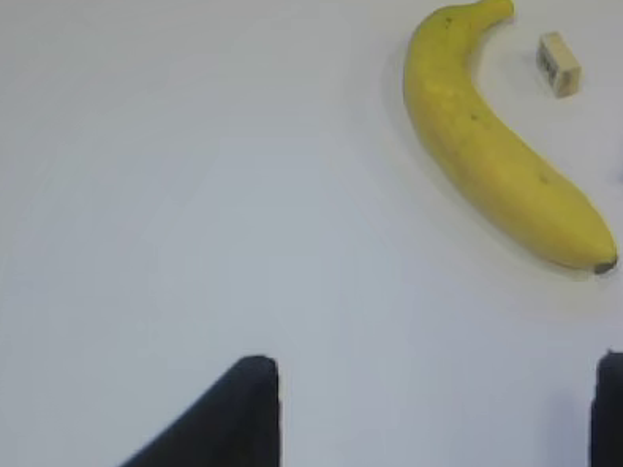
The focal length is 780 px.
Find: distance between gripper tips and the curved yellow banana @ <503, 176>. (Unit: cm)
26.4 centimetres from the fingertips.

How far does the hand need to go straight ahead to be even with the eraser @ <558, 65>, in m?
The eraser @ <558, 65>: 0.339 metres.

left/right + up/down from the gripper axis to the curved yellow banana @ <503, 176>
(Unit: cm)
Move the gripper 3.6 centimetres right and 4.9 centimetres down.

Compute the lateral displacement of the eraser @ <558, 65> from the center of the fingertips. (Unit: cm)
I'd say 7.3 centimetres right.

